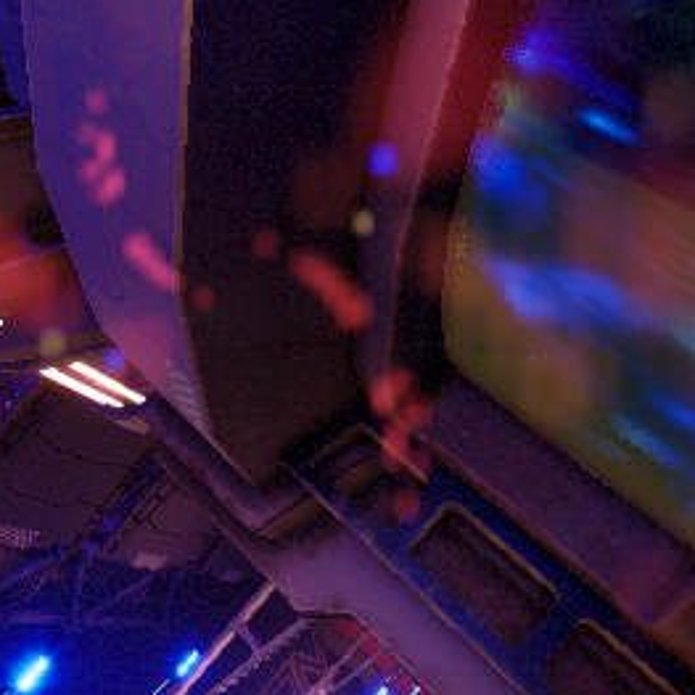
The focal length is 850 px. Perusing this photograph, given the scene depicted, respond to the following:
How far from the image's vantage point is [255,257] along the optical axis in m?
2.24

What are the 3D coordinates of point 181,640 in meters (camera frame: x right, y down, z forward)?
(-5.30, 8.90, 26.32)

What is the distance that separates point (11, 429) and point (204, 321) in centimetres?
1001

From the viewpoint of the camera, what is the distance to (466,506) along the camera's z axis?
3.13 metres

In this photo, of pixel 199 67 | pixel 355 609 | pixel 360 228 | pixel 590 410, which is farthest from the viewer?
pixel 355 609

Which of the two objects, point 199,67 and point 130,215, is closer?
point 199,67

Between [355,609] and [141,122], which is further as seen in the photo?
[355,609]

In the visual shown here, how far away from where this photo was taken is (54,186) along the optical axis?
7.82 feet

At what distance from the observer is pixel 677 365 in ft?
7.16

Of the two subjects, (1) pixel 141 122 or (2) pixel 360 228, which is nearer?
(1) pixel 141 122

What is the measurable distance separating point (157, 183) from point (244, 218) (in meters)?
0.25

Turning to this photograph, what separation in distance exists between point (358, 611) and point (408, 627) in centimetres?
21

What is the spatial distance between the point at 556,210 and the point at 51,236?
2.53 m

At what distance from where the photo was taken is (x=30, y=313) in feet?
13.5

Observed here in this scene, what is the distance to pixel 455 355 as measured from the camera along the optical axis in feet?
10.1

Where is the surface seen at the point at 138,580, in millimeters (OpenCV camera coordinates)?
(-5367, 5766, 21226)

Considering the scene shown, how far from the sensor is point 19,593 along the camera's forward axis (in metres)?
17.4

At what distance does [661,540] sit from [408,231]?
1.37 metres

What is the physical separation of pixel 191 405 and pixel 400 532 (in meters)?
0.90

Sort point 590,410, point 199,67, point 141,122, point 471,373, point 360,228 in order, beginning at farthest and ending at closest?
point 471,373 > point 590,410 > point 360,228 > point 141,122 > point 199,67

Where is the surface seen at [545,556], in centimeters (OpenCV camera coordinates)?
(63, 68, 303)

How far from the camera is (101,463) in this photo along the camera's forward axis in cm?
1381

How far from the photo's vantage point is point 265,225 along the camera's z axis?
2.17 m
